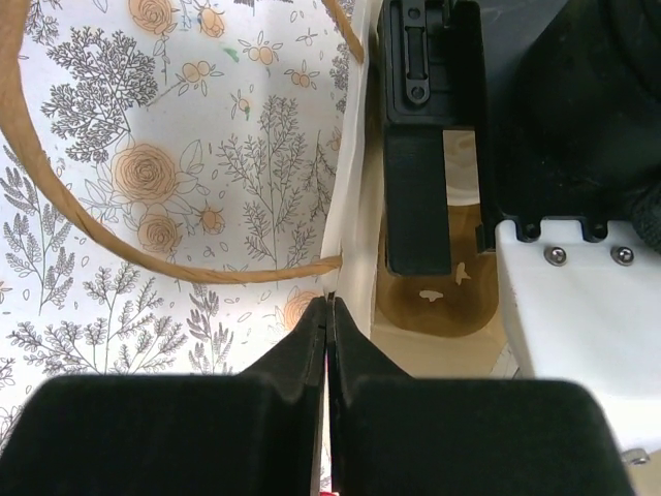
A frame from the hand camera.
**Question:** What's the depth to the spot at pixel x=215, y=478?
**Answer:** 2.9cm

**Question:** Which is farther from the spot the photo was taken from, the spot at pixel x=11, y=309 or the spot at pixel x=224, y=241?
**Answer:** the spot at pixel x=224, y=241

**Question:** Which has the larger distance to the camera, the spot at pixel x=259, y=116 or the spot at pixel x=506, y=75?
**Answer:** the spot at pixel x=259, y=116

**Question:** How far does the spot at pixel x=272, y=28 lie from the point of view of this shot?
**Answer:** 30.9cm

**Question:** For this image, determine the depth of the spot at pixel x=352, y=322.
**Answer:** 11.5cm

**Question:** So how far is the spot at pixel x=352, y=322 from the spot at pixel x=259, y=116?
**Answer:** 24.3cm

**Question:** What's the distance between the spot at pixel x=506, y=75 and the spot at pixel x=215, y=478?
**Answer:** 13.0cm

